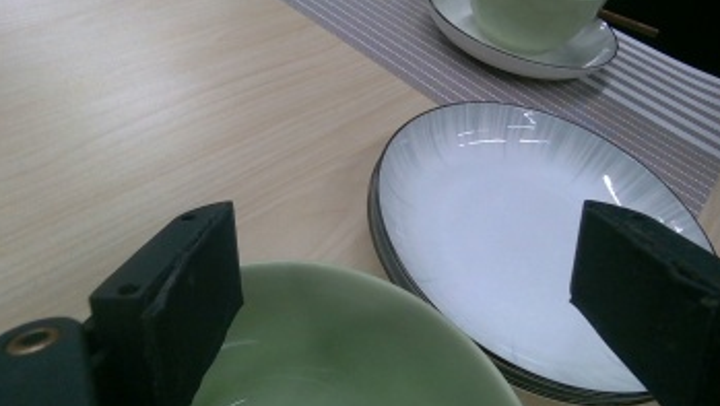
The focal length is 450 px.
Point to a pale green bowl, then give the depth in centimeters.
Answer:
(339, 361), 14.7 centimeters

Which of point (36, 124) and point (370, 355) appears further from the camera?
point (36, 124)

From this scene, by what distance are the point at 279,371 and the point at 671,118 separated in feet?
1.33

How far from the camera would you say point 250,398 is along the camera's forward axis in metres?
0.15

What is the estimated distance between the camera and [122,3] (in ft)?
1.17

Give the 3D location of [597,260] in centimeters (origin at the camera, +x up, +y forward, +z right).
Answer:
(-1.1, 8.7, 4.7)

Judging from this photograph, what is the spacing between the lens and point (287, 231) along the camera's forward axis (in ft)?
0.78

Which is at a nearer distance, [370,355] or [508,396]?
[508,396]

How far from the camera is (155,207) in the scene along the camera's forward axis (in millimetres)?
234

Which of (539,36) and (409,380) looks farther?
(539,36)

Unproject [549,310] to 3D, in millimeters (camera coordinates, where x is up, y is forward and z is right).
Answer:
(-53, 219, 93)

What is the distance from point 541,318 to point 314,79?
22.5 centimetres

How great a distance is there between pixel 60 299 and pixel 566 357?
8.81 inches

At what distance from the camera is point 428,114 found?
25.9cm

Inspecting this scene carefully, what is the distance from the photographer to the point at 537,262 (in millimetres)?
238

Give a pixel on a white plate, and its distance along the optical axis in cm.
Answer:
[514,229], 25.0 cm

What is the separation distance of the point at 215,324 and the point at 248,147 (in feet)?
0.66

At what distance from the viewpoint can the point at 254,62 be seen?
334 millimetres

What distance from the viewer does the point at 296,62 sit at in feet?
1.12
